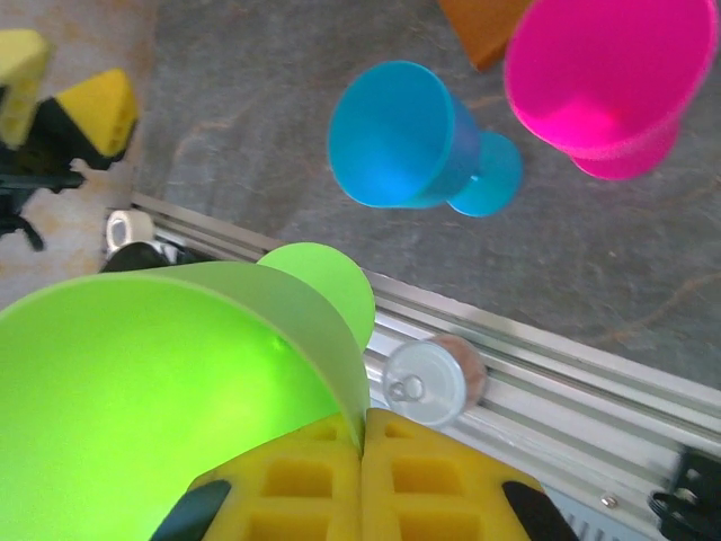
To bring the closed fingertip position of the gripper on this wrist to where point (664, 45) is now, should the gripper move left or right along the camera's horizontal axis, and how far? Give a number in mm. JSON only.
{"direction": "right", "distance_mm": 148}

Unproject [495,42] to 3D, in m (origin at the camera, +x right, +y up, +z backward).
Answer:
(0.108, 0.186, -0.363)

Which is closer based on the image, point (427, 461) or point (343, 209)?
point (427, 461)

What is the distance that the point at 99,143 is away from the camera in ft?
1.091

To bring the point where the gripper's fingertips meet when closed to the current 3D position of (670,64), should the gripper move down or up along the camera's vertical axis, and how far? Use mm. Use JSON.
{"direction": "up", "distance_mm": 137}

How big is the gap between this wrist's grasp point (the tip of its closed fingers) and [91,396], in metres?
0.073

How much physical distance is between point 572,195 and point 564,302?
3.43 inches

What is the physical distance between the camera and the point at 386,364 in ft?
1.253

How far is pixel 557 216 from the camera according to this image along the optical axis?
36.1 cm

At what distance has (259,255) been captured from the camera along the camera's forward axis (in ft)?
1.809

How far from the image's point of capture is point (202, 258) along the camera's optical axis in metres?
0.612

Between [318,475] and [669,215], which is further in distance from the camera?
[669,215]

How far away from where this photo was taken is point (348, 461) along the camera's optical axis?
2.73 inches

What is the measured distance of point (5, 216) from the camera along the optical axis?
0.313 metres

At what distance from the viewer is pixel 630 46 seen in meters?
0.237

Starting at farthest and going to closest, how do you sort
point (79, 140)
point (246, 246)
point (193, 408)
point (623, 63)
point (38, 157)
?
point (246, 246)
point (79, 140)
point (38, 157)
point (623, 63)
point (193, 408)

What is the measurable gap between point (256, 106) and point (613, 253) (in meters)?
0.429

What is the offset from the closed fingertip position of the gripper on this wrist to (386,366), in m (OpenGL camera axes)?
(0.019, -0.051, -0.288)

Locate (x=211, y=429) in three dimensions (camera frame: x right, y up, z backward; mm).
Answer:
(-46, -49, -131)

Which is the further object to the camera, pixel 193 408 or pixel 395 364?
pixel 395 364

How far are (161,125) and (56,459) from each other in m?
0.643

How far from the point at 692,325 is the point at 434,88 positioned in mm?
251

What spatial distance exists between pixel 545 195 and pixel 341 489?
35.2cm

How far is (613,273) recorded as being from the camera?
1.115ft

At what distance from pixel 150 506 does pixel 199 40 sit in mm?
630

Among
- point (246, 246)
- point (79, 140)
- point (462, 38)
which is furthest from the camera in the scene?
point (246, 246)

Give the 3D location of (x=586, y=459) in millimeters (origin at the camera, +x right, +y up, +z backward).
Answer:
(180, -157, -355)
